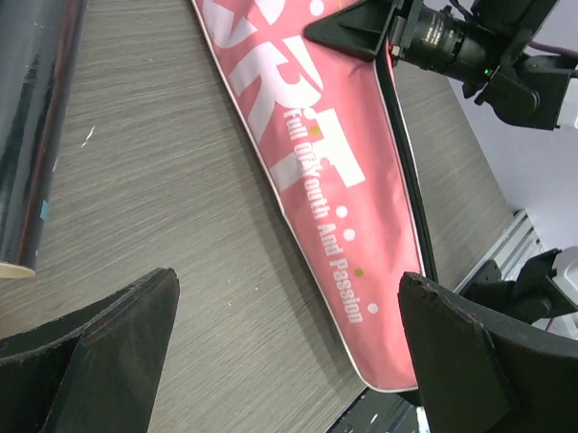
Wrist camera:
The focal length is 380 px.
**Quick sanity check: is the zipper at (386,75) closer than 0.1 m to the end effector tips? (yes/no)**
no

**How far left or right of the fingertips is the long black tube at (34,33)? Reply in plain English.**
That's 0.189 m to the left.

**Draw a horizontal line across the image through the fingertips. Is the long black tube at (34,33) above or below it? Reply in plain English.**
In the image, the long black tube at (34,33) is above the fingertips.

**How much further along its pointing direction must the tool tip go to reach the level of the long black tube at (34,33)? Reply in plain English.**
The long black tube at (34,33): 0.210 m.

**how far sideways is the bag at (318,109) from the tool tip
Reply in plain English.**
Probably 0.028 m to the right.

